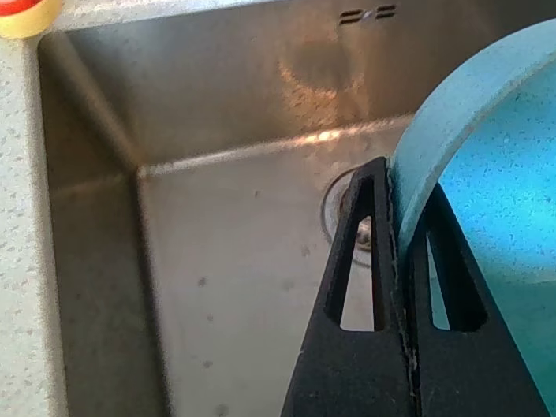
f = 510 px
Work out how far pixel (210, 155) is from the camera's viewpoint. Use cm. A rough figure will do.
53 cm.
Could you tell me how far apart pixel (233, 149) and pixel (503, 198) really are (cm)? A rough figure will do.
39 cm.
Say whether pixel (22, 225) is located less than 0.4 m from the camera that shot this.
Yes.
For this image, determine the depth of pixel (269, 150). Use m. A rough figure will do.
0.53 m.
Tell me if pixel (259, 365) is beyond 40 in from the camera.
No.
